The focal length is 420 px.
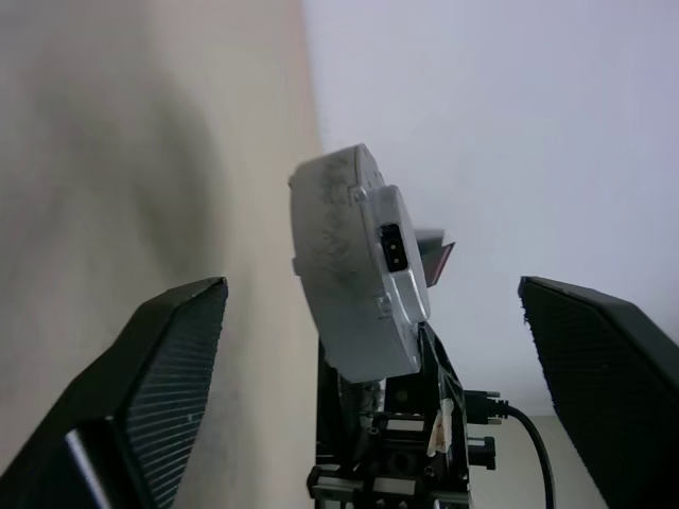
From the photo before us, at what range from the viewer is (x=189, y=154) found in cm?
21.0

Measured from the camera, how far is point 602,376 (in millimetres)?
71

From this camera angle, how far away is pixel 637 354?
63 millimetres

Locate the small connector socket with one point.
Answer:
(393,244)

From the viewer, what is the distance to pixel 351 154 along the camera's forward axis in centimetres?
10.9

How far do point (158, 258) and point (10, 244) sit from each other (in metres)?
0.072

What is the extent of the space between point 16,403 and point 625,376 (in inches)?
5.14

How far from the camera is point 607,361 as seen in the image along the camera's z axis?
0.228ft

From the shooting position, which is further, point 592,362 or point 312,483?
point 312,483

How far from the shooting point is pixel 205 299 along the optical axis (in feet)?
0.288

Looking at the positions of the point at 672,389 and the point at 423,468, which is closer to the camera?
the point at 672,389

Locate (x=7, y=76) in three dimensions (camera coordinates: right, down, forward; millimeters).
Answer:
(-85, -47, 105)

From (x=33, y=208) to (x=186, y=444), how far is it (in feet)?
0.264

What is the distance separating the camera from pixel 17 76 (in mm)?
108

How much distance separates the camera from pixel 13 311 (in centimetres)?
10.2

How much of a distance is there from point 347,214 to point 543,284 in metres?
0.047

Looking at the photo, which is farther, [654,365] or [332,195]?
[332,195]

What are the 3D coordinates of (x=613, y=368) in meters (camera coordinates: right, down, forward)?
(0.046, 0.018, 0.068)
